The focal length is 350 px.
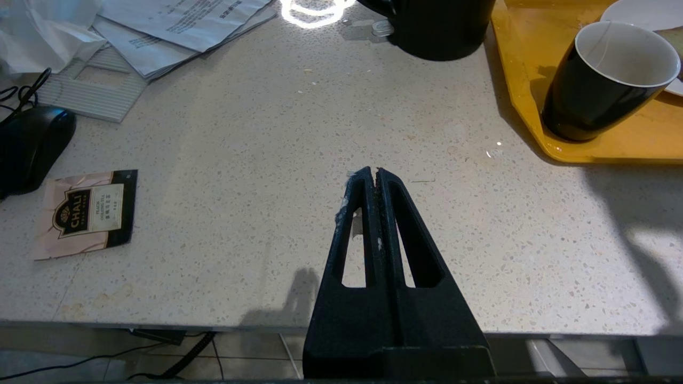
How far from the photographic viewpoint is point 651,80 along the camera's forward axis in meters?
0.333

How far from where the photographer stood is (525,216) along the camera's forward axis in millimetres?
349

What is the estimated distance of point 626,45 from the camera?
35.0 centimetres

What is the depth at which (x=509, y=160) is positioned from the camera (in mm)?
382

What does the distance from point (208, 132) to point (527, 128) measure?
1.177ft

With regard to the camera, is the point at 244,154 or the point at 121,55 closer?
the point at 244,154

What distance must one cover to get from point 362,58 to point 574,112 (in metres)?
0.255

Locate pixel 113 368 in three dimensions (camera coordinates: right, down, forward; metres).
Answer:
(-0.675, 0.510, 1.005)

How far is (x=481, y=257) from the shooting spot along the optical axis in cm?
32.9

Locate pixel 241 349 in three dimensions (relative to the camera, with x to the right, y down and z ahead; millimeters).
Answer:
(-310, 468, 1043)

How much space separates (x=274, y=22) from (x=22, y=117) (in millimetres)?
324

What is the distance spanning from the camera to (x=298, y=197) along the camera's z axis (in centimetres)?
35.9

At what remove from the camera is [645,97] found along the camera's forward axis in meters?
0.311

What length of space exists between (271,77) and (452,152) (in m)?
0.244

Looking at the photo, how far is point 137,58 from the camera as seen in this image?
443mm

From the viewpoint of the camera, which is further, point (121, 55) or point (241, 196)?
point (121, 55)

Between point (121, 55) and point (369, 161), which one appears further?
point (121, 55)

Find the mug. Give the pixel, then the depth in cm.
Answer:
(603,80), 30.9 cm
